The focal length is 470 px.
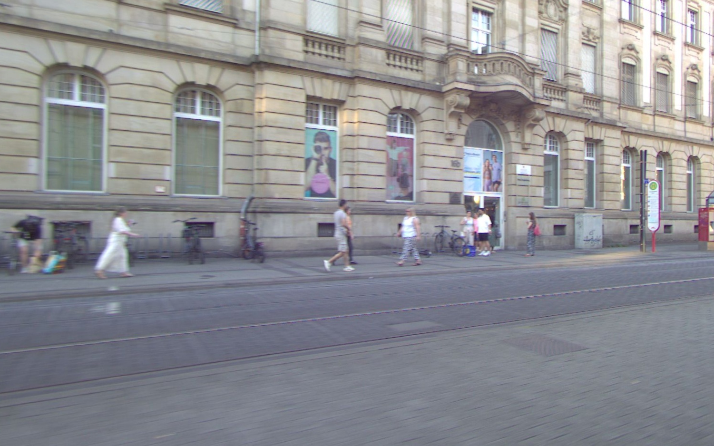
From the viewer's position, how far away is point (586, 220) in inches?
852

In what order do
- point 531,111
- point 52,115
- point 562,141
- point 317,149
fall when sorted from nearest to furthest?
point 52,115 → point 317,149 → point 531,111 → point 562,141

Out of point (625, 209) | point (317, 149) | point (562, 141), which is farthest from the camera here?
point (625, 209)

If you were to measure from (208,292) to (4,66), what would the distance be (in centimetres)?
975

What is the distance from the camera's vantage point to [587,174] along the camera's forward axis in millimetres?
24311

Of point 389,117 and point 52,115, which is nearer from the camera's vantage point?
point 52,115

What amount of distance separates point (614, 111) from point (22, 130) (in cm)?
2573

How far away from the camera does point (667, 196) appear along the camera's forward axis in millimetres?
27733

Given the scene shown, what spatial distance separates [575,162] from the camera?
2240cm

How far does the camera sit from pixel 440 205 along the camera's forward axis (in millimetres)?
18608

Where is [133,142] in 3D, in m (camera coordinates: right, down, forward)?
(-6.73, -2.35, 14.68)

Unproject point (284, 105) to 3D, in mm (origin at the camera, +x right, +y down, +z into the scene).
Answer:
(-2433, -3833, 16060)

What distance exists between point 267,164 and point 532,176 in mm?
12292

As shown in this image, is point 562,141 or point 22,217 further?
point 562,141

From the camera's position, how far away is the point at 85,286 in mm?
8730

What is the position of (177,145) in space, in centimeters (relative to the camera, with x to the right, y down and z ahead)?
(-592, -250, 1603)

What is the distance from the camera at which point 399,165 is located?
18.5 m

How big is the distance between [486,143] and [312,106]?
10.0 metres

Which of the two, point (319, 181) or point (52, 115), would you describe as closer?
point (52, 115)

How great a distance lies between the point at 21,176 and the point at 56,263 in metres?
3.56

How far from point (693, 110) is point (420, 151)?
22.8 meters

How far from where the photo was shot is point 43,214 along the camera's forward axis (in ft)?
44.4

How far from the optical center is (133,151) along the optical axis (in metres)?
14.7
